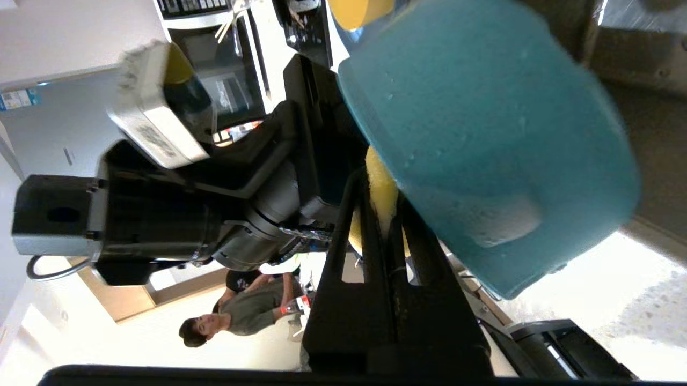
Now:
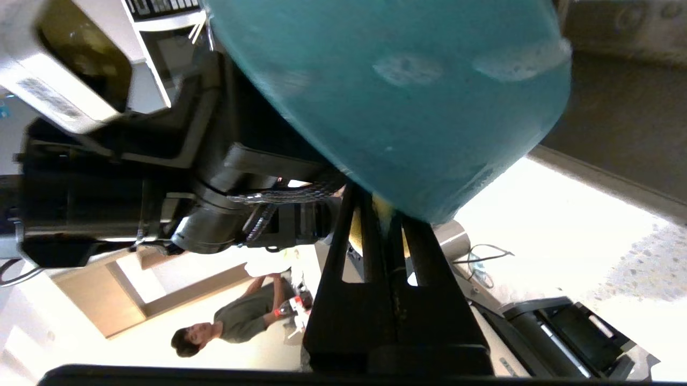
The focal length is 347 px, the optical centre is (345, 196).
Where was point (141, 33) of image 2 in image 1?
[169, 30]
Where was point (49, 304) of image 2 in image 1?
[64, 285]
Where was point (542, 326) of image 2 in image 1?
[549, 347]
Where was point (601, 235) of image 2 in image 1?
[617, 275]
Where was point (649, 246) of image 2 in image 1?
[667, 292]
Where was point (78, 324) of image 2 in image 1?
[90, 306]
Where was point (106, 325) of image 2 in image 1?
[116, 309]
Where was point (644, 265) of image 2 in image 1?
[661, 310]
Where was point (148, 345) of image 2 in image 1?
[156, 332]
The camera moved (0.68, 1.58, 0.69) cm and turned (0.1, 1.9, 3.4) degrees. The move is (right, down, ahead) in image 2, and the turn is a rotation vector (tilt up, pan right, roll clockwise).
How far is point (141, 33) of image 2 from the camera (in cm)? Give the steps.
Same point in image 1: (169, 30)
Lens distortion: small
With the camera's turn undone = (169, 30) rotated by (-0.1, -1.9, -3.4) degrees = (145, 39)
Shift in y = 39 - 33 = 6 px, too small to triangulate
Depth by eye ≈ 104.2 cm
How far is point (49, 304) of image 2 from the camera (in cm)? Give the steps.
Same point in image 1: (64, 285)
Lens distortion: small
With the camera's turn undone = (64, 285) rotated by (-0.1, -1.9, -3.4) degrees = (50, 305)
Shift in x = 50 - 49 = 1 px, too small to triangulate
Depth by eye ≈ 287.1 cm
